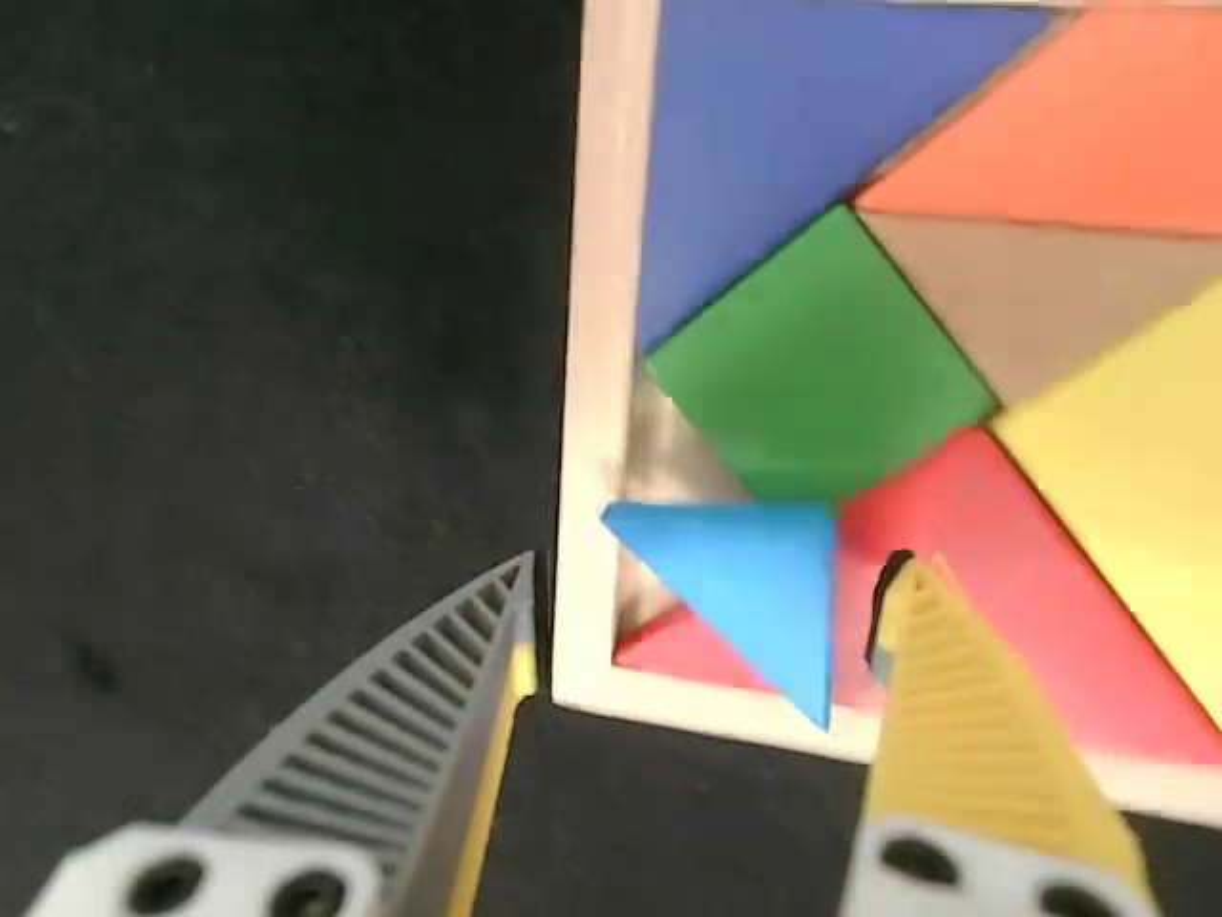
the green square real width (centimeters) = 3.5
